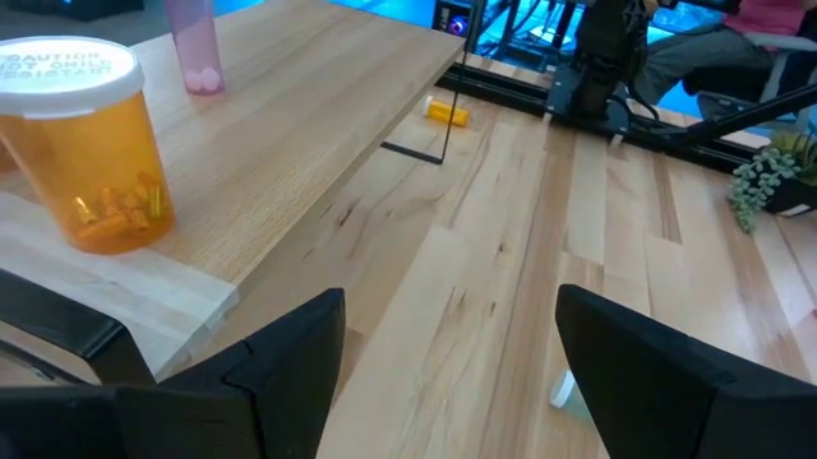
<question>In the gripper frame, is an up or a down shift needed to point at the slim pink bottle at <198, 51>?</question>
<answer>up</answer>
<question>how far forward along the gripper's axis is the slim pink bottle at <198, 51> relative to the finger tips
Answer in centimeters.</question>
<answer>16.1 centimeters</answer>
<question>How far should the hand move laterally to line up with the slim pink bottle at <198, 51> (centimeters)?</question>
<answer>13.4 centimeters left</answer>
